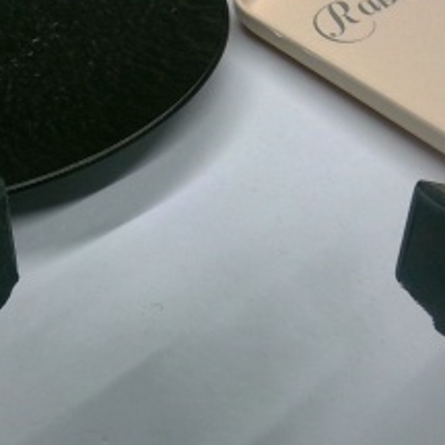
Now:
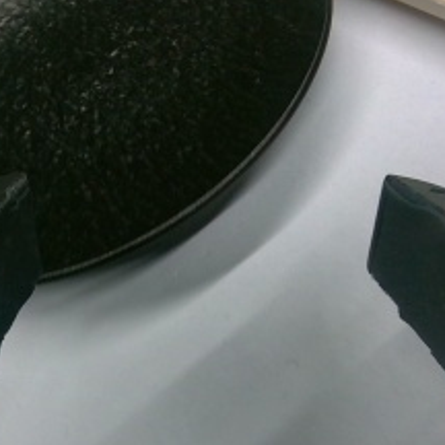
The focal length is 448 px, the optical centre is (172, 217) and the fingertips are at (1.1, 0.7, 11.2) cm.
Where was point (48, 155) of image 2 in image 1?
out of view
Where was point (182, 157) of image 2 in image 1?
[85, 126]
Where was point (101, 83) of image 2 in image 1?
[19, 61]
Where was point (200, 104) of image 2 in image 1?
[108, 90]
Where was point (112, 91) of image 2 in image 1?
[28, 70]
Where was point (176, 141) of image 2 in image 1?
[82, 115]
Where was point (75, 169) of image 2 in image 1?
out of view
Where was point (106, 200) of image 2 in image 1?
[7, 153]
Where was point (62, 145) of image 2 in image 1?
out of view
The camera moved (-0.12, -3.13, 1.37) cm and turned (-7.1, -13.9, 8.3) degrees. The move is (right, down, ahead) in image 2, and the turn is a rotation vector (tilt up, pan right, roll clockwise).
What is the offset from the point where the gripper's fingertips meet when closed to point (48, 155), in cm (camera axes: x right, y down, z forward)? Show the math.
Same point in image 1: out of view, so can't triangulate
Estimated depth ≈ 17.6 cm
Right of the camera = (x − centre x) × depth / focal length = (48 − 172) × 17.6 / 448 = -4.9 cm
Down from the camera = (y − centre y) × depth / focal length = (155 − 217) × 17.6 / 448 = -2.4 cm
From the fingertips = (right, down, depth) − fingertips = (-4.9, -2.4, 17.6) − (1.1, 0.7, 11.2) = (-6.0, -3.1, 6.4) cm
Between the fingers? no
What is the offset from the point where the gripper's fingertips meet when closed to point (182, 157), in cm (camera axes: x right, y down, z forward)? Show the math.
Same point in image 1: (85, 126)
Lens distortion: small
Without the rotation = (85, 126) rotated by (7.1, 13.9, -8.3) degrees = (177, 75)
Shift in y = 75 − 157 = -82 px
Pixels from centre = 75 − 217 = -142 px
Depth = (focal length × move down − pixels from centre × move ahead) / shift = (448 × (-3.13) − (-142) × 1.37) / (-82) = (-1402.24 − (-194.54)) / (-82) = -1207.7 / (-82) = 14.7 cm
Right of the camera = (x − centre x) × depth / focal length = (182 − 172) × 14.7 / 448 = 0.3 cm
Down from the camera = (y − centre y) × depth / focal length = (157 − 217) × 14.7 / 448 = -2.0 cm
From the fingertips = (right, down, depth) − fingertips = (0.3, -2.0, 14.7) − (1.1, 0.7, 11.2) = (-0.8, -2.7, 3.5) cm
Between the fingers? no
